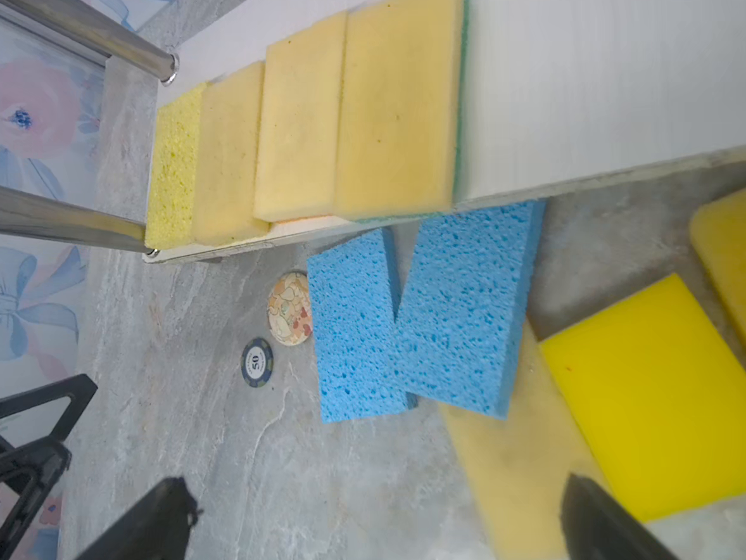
With x set to the bright yellow sponge @ x=688, y=439's center column, would img[:, :x] contain the blue sponge @ x=460, y=318's center?
(A) yes (B) no
A
Turn the image upside down: which of the large pale yellow sponge @ x=405, y=33 or the blue sponge @ x=460, y=318 would now appear lower?
(A) the blue sponge (B) the large pale yellow sponge
B
If a sheet were pulled sideways across the picture so it covered the blue sponge @ x=460, y=318 before the bright yellow sponge @ x=688, y=439, which side would it come from, left or right?
(A) left (B) right
A
